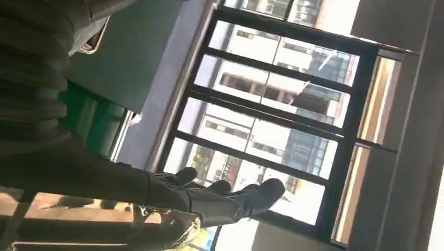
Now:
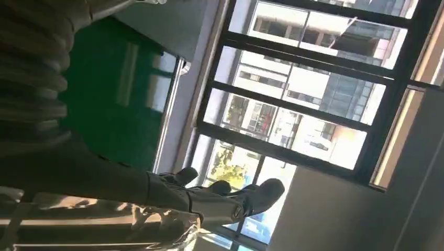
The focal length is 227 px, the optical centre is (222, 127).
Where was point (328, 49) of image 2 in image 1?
[288, 106]
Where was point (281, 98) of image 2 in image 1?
[245, 150]
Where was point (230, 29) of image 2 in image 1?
[195, 82]
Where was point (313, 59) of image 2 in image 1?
[273, 114]
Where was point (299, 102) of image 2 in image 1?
[262, 154]
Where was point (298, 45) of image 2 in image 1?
[260, 100]
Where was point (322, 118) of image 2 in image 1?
[284, 172]
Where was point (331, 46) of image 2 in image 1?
[290, 103]
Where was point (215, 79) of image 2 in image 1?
[178, 128]
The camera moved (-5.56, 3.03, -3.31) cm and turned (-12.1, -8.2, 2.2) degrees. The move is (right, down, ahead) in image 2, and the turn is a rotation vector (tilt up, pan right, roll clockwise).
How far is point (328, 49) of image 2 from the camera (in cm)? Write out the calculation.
Match in image 1: (288, 106)
Lens distortion: small
Corrected for the turn = (288, 106) rotated by (12.1, 8.2, -2.2) degrees = (327, 50)
Parallax in x = 327 - 328 = -1 px, too small to triangulate
Depth by eye: about 253.5 cm
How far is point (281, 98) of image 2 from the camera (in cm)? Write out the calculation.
Match in image 1: (245, 150)
Lens distortion: small
Corrected for the turn = (245, 150) rotated by (12.1, 8.2, -2.2) degrees = (279, 100)
Parallax in x = 279 - 281 = -2 px, too small to triangulate
Depth by eye: about 272.4 cm
